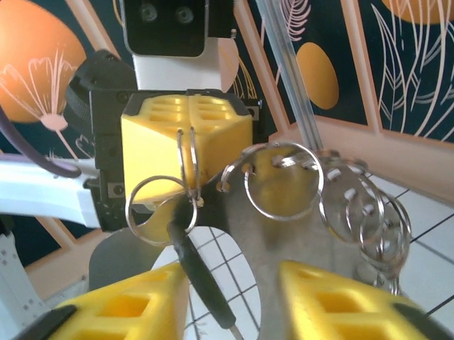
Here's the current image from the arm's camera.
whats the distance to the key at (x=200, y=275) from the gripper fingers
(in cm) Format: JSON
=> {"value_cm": 1.4}
